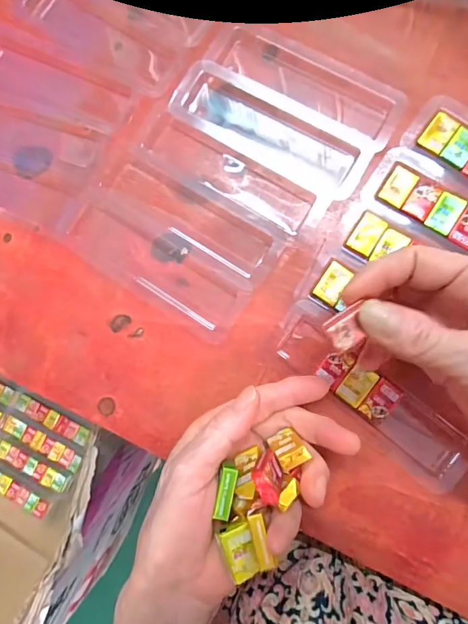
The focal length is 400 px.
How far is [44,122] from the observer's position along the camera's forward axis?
29.0 cm

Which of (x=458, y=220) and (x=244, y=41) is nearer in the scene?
(x=458, y=220)

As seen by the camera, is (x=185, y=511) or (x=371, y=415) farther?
(x=371, y=415)

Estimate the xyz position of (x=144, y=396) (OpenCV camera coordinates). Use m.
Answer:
(-0.060, 0.056, 0.263)

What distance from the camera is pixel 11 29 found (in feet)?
0.99

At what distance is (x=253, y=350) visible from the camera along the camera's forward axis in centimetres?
25.7

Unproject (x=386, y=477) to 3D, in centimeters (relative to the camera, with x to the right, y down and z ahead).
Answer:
(9.4, 10.2, 24.3)

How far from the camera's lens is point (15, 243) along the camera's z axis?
28.3 centimetres

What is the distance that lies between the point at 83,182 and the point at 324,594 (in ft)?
1.06

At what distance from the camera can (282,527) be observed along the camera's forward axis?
0.19 meters

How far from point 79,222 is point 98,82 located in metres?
0.10

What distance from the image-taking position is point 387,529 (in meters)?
0.24

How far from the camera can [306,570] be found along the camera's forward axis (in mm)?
268

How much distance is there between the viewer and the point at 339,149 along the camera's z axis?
0.26 m

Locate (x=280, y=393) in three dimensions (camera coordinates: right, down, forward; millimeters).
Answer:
(27, 48, 230)

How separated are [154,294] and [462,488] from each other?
226 millimetres

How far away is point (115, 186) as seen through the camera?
0.28 m

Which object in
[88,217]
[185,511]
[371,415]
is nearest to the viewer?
[185,511]

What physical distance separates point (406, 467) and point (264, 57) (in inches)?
11.38

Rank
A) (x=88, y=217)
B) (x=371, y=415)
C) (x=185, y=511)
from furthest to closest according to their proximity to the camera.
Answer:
(x=88, y=217), (x=371, y=415), (x=185, y=511)

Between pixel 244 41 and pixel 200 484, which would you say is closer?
pixel 200 484

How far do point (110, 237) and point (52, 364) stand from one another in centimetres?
9.5

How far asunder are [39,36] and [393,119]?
267mm
